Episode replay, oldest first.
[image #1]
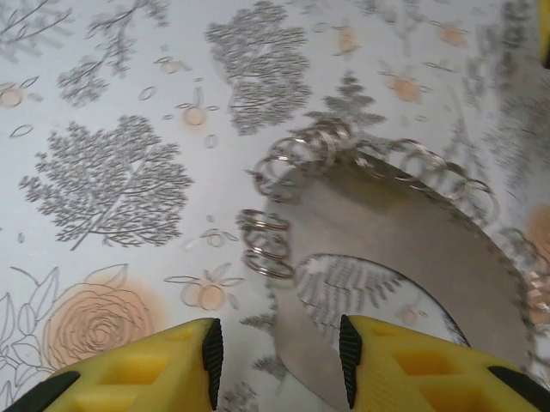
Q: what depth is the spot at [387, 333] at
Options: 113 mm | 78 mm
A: 78 mm
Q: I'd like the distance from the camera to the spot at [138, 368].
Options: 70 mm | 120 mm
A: 70 mm
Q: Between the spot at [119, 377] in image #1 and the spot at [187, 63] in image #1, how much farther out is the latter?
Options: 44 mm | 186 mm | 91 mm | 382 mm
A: 91 mm
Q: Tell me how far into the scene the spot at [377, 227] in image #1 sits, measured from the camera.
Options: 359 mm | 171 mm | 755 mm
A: 171 mm
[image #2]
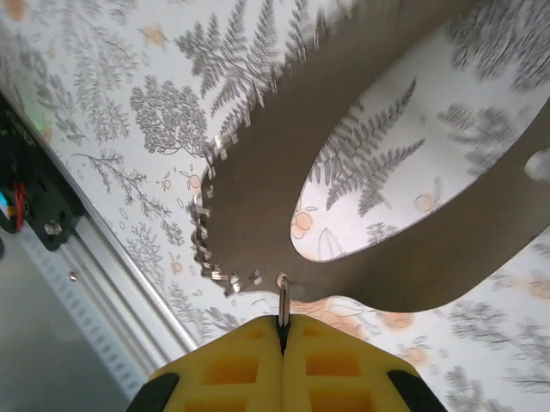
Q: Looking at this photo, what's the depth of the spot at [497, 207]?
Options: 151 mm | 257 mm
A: 151 mm
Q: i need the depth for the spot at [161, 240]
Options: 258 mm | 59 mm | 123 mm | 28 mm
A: 258 mm
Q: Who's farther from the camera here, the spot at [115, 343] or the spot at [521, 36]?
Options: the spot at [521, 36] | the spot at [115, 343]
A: the spot at [115, 343]
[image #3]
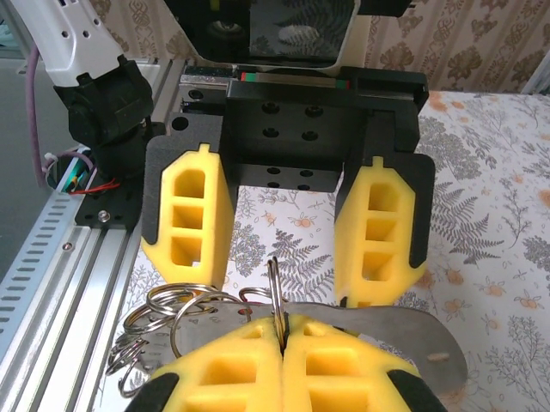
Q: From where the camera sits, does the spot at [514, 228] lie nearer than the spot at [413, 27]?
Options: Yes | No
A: Yes
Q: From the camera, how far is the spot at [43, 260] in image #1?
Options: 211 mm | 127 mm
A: 127 mm
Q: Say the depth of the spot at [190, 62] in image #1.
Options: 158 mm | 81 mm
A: 158 mm
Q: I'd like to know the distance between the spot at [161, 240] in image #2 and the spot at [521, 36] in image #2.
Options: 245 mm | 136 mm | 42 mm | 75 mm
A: 245 mm
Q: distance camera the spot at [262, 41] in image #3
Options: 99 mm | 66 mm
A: 99 mm
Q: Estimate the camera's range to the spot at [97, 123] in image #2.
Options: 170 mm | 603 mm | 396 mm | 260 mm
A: 260 mm
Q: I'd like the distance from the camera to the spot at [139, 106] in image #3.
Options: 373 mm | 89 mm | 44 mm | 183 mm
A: 373 mm
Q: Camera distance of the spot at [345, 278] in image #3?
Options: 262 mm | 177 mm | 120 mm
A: 120 mm
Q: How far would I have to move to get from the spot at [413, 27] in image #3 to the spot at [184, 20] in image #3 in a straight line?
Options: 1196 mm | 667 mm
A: 667 mm
